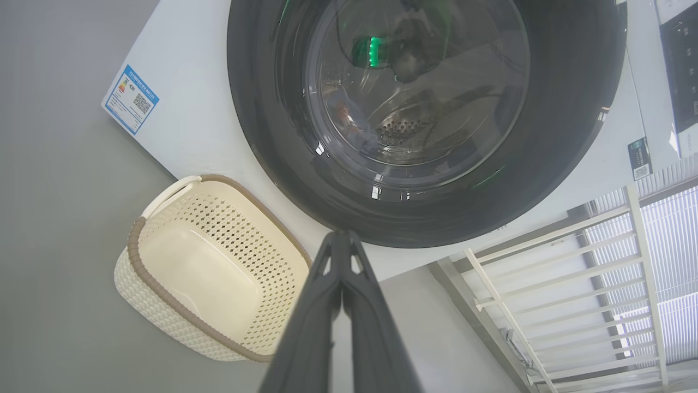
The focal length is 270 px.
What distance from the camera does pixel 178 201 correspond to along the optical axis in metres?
0.421

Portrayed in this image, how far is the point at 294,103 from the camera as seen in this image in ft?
1.248

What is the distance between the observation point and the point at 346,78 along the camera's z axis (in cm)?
37.5

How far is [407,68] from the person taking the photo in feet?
1.170

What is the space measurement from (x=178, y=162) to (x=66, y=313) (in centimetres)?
28.4

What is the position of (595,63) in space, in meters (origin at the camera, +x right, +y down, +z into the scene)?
(0.270, -0.165, 0.282)

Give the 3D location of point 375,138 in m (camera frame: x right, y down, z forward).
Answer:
(0.037, -0.113, 0.418)

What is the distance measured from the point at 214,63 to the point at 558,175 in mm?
514

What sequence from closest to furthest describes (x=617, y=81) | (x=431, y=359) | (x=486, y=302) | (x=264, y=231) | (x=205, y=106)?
(x=617, y=81)
(x=205, y=106)
(x=264, y=231)
(x=431, y=359)
(x=486, y=302)

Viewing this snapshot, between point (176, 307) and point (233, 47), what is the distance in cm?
33.8

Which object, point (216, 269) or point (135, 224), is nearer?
point (135, 224)

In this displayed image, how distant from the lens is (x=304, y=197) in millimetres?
441

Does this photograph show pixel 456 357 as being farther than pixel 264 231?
Yes

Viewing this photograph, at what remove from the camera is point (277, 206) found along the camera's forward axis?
1.677 ft

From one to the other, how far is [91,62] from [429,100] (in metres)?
0.654

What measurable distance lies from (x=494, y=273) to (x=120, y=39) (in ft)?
6.729

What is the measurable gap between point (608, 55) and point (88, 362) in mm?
721

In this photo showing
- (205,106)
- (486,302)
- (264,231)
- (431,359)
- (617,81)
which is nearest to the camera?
(617,81)

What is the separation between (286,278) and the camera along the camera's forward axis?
0.559 meters

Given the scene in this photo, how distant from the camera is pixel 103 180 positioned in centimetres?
42.7

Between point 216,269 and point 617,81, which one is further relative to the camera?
point 216,269

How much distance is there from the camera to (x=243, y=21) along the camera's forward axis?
1.049 feet

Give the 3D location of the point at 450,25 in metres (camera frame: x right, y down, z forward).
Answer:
(0.120, -0.229, 0.319)
